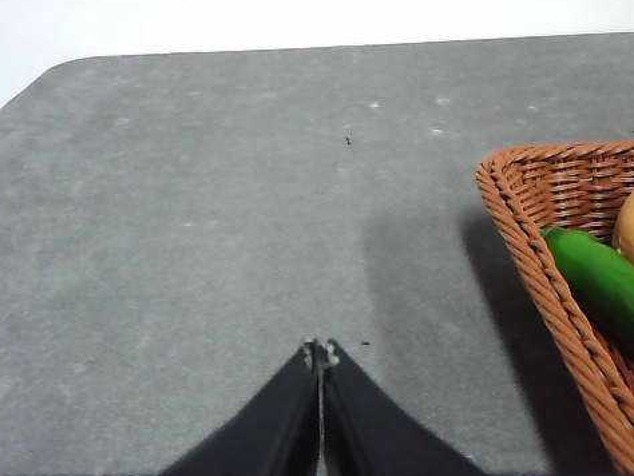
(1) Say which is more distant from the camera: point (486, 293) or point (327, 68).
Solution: point (327, 68)
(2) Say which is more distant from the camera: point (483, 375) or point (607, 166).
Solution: point (607, 166)
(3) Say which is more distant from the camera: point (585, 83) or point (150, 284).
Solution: point (585, 83)
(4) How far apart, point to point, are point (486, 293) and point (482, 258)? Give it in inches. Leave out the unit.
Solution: 1.4
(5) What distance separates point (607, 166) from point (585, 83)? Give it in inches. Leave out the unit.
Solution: 12.0
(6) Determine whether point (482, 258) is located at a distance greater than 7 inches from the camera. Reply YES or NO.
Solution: YES
